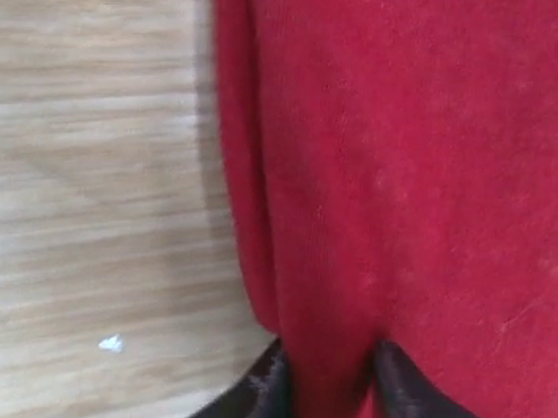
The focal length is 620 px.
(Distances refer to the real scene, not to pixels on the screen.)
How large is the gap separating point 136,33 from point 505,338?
0.373 ft

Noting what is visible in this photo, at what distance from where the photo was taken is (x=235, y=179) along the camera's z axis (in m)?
0.131

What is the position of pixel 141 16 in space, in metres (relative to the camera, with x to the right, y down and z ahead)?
(-0.025, -0.035, 0.121)

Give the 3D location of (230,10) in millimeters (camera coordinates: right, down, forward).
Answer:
(-9, -37, 122)

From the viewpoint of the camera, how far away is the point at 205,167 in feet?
0.434

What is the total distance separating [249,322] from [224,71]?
57 millimetres

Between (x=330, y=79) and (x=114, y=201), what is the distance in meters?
0.050

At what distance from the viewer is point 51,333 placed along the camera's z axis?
13.3 cm

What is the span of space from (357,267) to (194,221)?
0.036 metres

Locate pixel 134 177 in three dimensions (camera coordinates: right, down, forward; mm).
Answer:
(-29, -6, 129)

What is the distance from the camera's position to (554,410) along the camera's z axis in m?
0.169

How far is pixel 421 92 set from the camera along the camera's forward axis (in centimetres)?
13.5

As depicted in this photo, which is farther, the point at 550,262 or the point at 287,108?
the point at 550,262

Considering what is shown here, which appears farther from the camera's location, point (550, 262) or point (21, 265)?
point (550, 262)

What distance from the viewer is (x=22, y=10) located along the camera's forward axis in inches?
4.58

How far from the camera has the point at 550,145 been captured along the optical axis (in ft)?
0.479

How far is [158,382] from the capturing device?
14.3 centimetres

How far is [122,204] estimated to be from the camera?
0.426 feet

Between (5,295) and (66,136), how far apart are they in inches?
1.36

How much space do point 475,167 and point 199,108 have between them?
0.210 feet

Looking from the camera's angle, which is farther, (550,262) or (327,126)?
(550,262)
